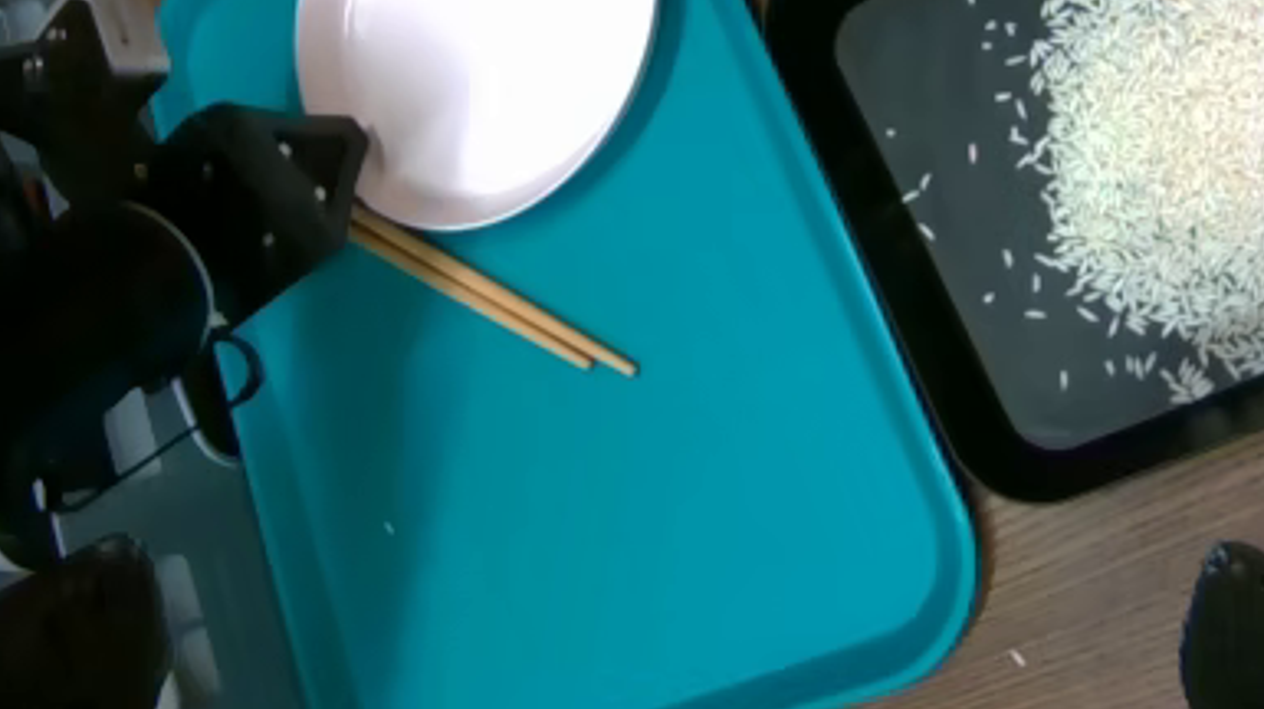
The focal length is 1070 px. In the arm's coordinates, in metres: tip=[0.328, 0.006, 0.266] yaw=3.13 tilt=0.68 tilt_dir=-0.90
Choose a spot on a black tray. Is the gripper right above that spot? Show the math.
Black tray: at (888, 73)
Spot straight below the gripper: (1066, 382)
Error right in the image ≈ -0.055 m
Error up in the image ≈ 0.104 m
Image right, in the arm's axes = (cos(yaw), sin(yaw)) = (cos(3.13), sin(3.13)) = (-1.000, 0.012)
Image up, in the arm's axes = (-sin(yaw), cos(yaw)) = (-0.012, -1.000)
Move = error right × image right + error up × image up = -0.055 × (-1.000, 0.012) + 0.104 × (-0.012, -1.000) = (0.054, -0.105) m
Goal = tip + move = (0.328, 0.006) + (0.054, -0.105) = (0.382, -0.099) m
Distance to move = √(0.054² + (-0.105)²) = 0.118 m
Lined up (within 0.02 m)? 0.118 ≥ 0.02, so no
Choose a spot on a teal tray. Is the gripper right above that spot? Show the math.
Teal tray: at (609, 569)
Spot straight below the gripper: (1066, 382)
Error right in the image ≈ -0.168 m
Error up in the image ≈ -0.078 m
Image right, in the arm's axes = (cos(yaw), sin(yaw)) = (cos(3.13), sin(3.13)) = (-1.000, 0.012)
Image up, in the arm's axes = (-sin(yaw), cos(yaw)) = (-0.012, -1.000)
Move = error right × image right + error up × image up = -0.168 × (-1.000, 0.012) + (-0.078) × (-0.012, -1.000) = (0.169, 0.076) m
Goal = tip + move = (0.328, 0.006) + (0.169, 0.076) = (0.497, 0.082) m
Distance to move = √(0.169² + 0.076²) = 0.185 m
Lined up (within 0.02 m)? 0.185 ≥ 0.02, so no
